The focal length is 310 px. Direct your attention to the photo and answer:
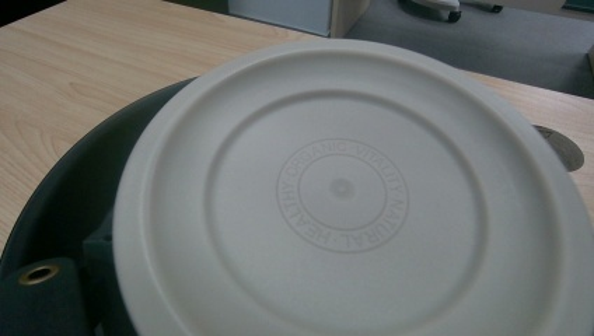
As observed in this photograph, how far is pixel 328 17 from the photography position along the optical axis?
137.5cm

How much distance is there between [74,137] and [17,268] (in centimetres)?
14.4

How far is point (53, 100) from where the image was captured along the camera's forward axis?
256 mm

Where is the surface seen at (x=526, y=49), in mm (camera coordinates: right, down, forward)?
(1160, -597, 1526)

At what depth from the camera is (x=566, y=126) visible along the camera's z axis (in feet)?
0.80

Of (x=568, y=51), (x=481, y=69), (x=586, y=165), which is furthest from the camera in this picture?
(x=568, y=51)

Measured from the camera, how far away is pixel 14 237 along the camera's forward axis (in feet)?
0.39

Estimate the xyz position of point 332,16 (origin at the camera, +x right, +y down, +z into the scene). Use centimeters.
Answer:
(16.3, -68.2, 136.5)

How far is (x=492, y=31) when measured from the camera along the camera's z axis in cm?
163.7

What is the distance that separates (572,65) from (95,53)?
1932 mm

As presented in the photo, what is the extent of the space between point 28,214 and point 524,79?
1.73 metres

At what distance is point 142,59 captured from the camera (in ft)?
0.98

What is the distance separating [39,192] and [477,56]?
1.75m

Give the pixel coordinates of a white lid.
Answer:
[350, 189]

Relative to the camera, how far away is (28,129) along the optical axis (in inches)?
9.18

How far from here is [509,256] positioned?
0.249 feet

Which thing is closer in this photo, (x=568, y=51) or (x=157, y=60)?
(x=157, y=60)

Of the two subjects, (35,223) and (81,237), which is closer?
(35,223)
